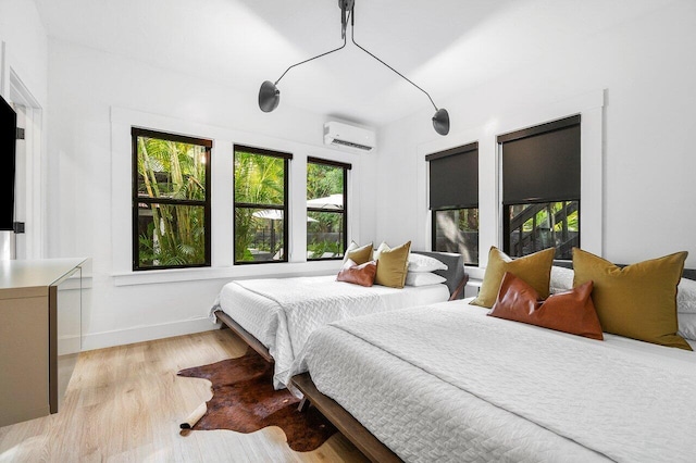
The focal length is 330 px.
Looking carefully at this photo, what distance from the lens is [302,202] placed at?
14.2 feet

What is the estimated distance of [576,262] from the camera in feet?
7.10

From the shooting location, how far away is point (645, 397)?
1120 millimetres

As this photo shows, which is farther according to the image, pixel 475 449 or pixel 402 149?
pixel 402 149

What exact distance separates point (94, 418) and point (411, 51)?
11.7 ft

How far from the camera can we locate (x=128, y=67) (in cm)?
322

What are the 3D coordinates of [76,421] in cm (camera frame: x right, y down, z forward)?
(-159, 111, 196)

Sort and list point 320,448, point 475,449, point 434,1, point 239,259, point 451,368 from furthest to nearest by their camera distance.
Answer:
1. point 239,259
2. point 434,1
3. point 320,448
4. point 451,368
5. point 475,449

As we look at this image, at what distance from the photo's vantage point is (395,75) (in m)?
3.43

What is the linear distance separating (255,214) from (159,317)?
1516mm

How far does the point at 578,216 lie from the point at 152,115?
4.11 meters

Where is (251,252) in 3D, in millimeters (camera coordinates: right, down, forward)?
(-1176, 259, 4070)

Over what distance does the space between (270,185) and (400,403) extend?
340 cm

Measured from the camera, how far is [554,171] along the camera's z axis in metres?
3.03

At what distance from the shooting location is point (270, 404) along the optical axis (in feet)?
7.06

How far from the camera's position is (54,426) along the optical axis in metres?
1.90

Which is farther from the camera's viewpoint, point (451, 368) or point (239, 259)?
point (239, 259)

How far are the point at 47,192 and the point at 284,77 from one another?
2386mm

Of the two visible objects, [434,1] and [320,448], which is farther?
[434,1]

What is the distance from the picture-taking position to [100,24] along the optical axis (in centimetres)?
268

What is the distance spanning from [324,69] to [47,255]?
299 cm

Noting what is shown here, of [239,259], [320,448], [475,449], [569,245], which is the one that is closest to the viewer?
[475,449]

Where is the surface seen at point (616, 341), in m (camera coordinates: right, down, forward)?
(1.42, 0.58, 1.76)
